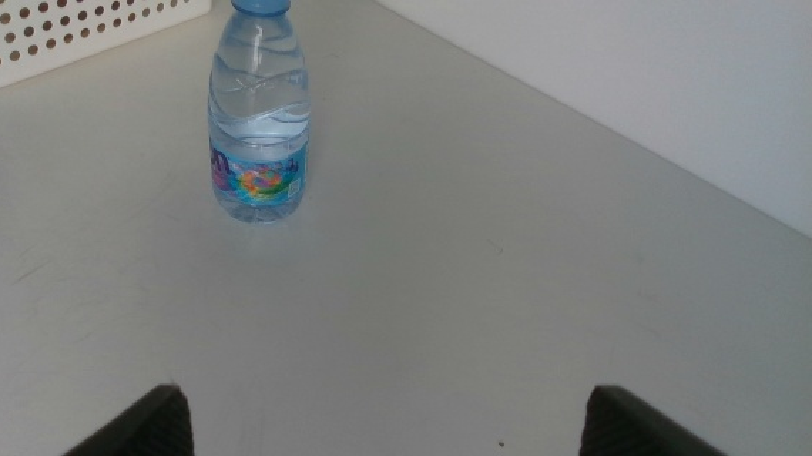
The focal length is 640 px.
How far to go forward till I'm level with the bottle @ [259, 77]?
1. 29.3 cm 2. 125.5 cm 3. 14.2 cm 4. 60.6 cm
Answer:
1. 29.3 cm
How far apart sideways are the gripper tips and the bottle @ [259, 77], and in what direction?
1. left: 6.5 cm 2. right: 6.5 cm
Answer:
1. left: 6.5 cm
